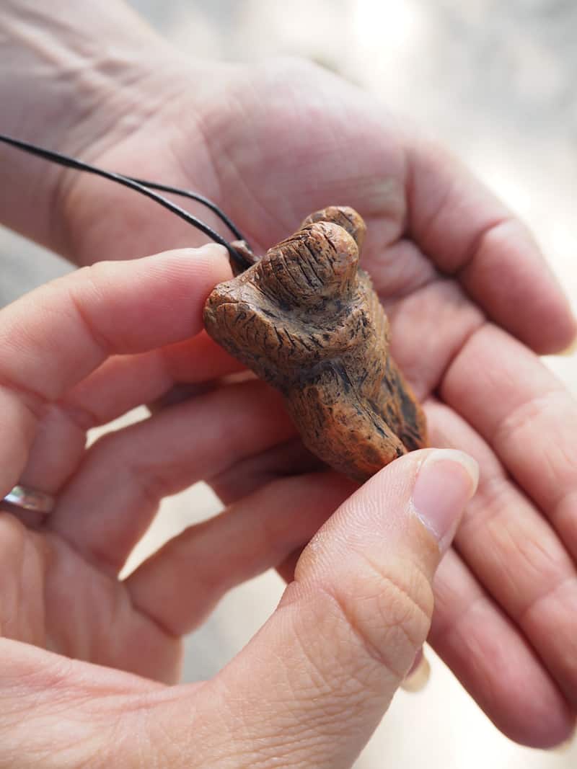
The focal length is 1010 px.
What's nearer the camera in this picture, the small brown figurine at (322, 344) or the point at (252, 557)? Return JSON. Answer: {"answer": "small brown figurine at (322, 344)"}
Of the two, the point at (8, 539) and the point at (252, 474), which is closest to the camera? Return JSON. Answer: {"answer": "point at (8, 539)"}
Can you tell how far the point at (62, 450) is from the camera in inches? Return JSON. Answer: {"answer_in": 7.9}
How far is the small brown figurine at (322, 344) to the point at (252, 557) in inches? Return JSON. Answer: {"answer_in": 2.2}
